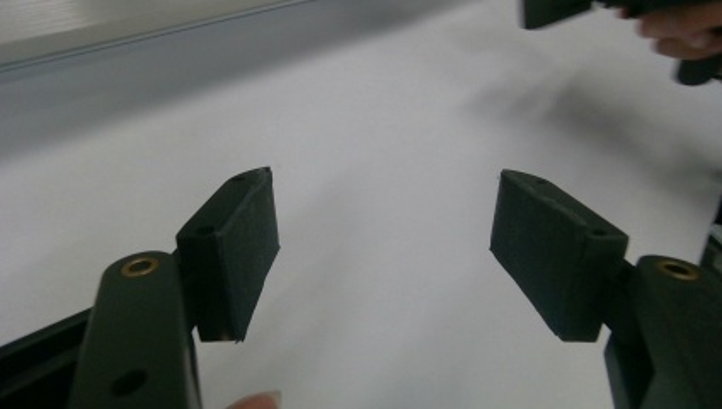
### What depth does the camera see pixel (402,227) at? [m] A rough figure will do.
About 0.19 meters.

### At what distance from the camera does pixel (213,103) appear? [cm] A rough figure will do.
19 centimeters, roughly.

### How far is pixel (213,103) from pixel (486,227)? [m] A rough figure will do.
Looks like 0.16 meters.

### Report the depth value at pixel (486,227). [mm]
Looks like 210 millimeters.

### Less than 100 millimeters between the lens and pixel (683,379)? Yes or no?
yes

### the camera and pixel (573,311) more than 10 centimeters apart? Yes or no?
no

